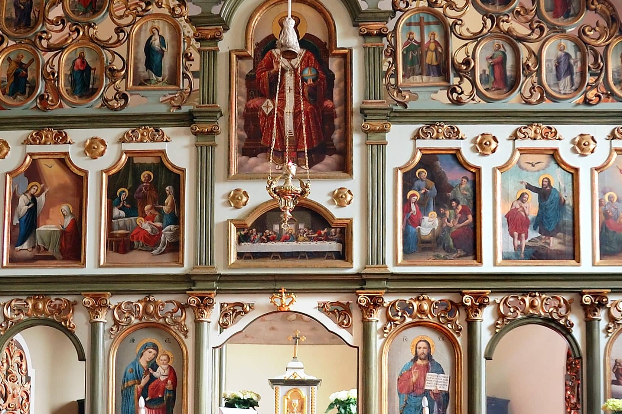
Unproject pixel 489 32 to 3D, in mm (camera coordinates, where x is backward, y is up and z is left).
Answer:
(-10776, 1706, -1747)

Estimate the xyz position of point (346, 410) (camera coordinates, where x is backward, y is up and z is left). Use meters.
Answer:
(-13.20, -2.48, -0.43)

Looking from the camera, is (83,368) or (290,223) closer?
(290,223)

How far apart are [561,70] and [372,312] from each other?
3031mm

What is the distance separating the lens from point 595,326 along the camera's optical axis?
10.2 meters

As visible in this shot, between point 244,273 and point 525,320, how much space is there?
2702 mm

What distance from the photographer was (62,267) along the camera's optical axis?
34.2 ft

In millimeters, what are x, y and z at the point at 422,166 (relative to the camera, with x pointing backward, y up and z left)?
(-10538, 391, -1073)

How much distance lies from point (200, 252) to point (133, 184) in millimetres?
962

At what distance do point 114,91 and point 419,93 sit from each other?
3.02 m

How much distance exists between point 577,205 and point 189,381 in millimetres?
4059

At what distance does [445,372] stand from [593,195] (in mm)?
2209

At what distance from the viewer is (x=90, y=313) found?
10.3 m

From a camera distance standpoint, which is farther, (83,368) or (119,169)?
(83,368)

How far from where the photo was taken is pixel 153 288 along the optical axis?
33.9ft

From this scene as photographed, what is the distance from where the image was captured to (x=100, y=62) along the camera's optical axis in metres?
10.8

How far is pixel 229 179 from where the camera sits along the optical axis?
34.5 feet

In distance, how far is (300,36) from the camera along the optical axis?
10849 mm

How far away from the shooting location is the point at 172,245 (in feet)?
34.3

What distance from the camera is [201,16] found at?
35.0 ft

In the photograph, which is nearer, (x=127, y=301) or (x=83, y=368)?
(x=127, y=301)
